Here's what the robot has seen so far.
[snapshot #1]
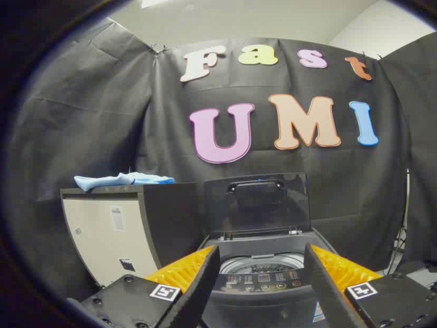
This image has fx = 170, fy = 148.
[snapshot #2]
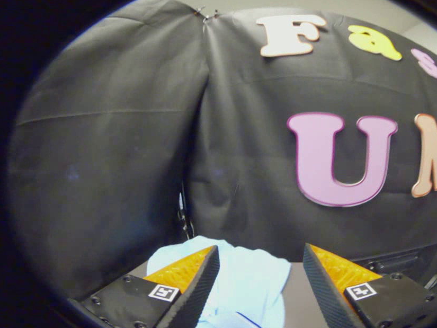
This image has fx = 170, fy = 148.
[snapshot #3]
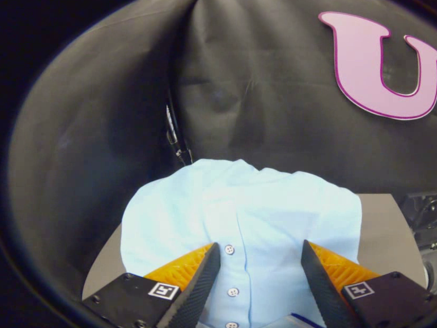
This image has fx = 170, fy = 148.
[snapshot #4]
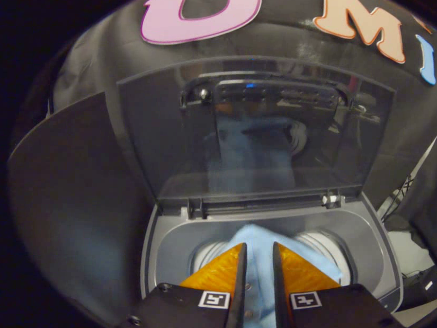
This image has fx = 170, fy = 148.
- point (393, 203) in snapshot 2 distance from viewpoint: 315 millimetres
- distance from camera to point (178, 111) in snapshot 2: 476 millimetres
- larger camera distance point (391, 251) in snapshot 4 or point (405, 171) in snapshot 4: Point (405, 171) in snapshot 4
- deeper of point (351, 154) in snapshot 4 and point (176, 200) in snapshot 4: Point (176, 200) in snapshot 4
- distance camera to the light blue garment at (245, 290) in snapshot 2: 212 millimetres
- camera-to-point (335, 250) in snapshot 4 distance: 224 millimetres
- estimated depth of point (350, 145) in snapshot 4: 210 millimetres
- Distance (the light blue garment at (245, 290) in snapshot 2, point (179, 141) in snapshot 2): 452 millimetres
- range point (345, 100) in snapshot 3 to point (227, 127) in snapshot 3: 278 millimetres
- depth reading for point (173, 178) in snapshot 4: 268 millimetres
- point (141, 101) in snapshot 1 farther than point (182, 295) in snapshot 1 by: 802 millimetres
